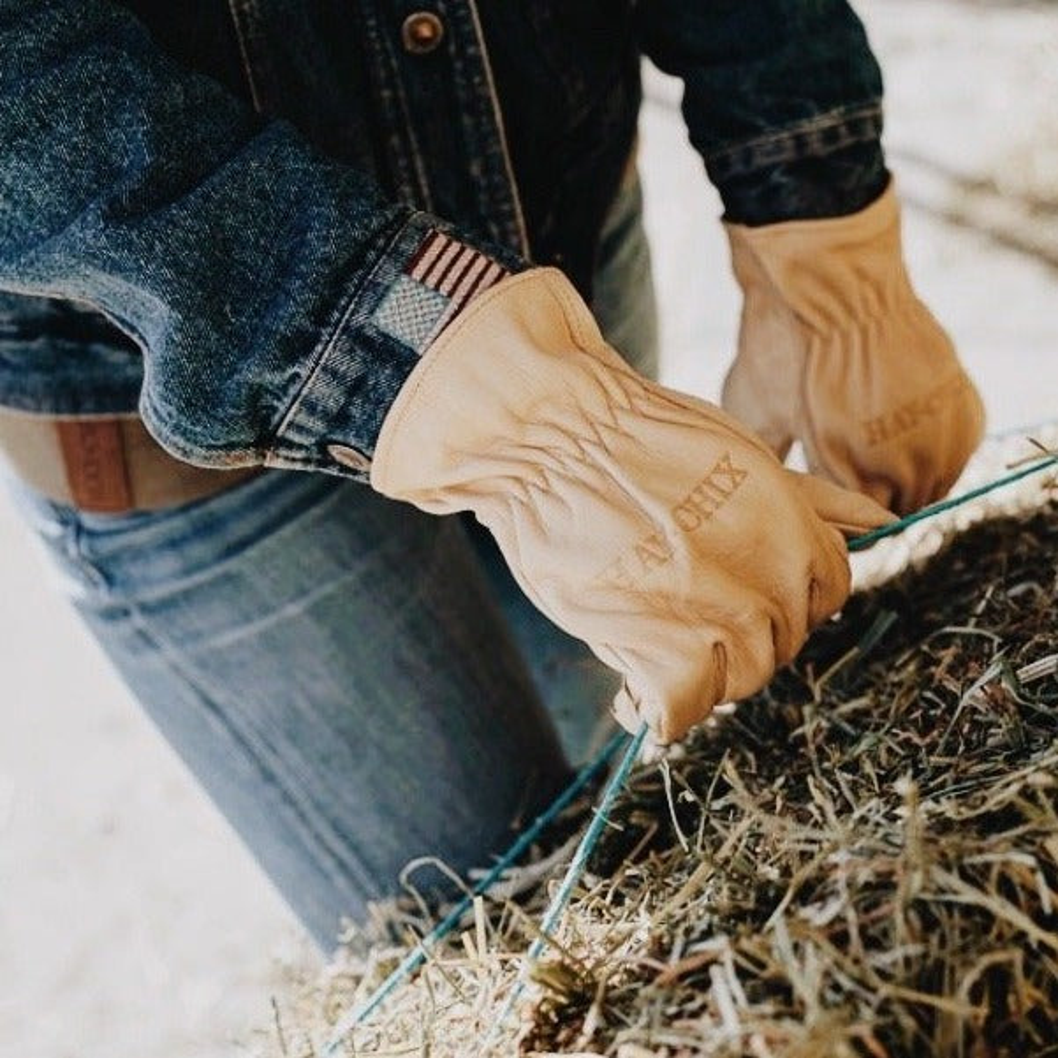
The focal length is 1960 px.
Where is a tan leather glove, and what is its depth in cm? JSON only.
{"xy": [618, 502], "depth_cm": 78.1}
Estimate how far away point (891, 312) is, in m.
0.968
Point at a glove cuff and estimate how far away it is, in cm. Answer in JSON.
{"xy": [484, 389], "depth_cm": 76.4}
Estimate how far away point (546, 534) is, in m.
0.785
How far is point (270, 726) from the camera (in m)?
0.943
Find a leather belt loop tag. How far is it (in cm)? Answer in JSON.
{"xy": [95, 463], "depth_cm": 90.3}
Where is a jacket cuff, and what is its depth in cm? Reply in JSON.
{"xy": [381, 345], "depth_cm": 76.3}
